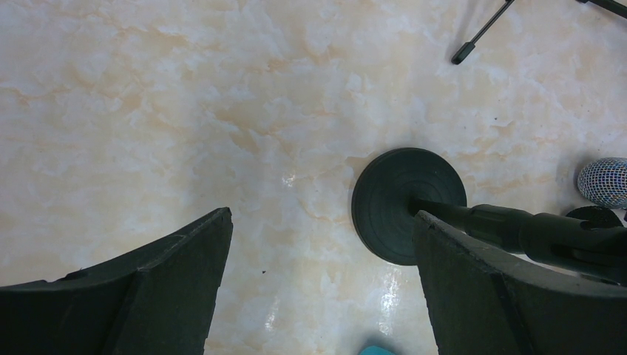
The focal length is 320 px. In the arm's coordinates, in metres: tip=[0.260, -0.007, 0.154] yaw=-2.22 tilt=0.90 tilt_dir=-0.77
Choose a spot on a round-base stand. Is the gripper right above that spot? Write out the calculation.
Round-base stand: pixel (409, 205)
Spot straight below the gripper: (295, 203)
Gap right in the image ~ 0.100 m
Gap up in the image ~ -0.002 m
Image right, in the arm's axes = (cos(yaw), sin(yaw)) = (cos(-2.22), sin(-2.22)) = (-0.605, -0.797)
Image up, in the arm's axes = (-sin(yaw), cos(yaw)) = (0.797, -0.605)
Move = gap right * image right + gap up * image up = 0.100 * (-0.605, -0.797) + (-0.002) * (0.797, -0.605) = (-0.062, -0.078) m
Goal = tip + move = (0.260, -0.007) + (-0.062, -0.078) = (0.198, -0.085) m
Distance to move = sqrt((-0.062)**2 + (-0.078)**2) = 0.100 m
Lined up (within 0.02 m)? 0.100 >= 0.02, so no
